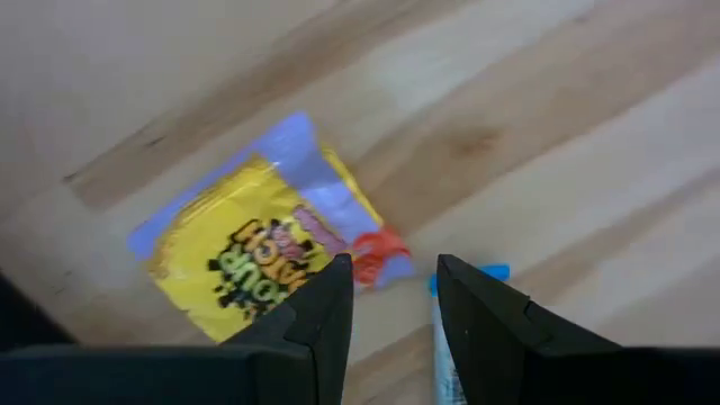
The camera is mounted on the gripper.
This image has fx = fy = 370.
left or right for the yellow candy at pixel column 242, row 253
left
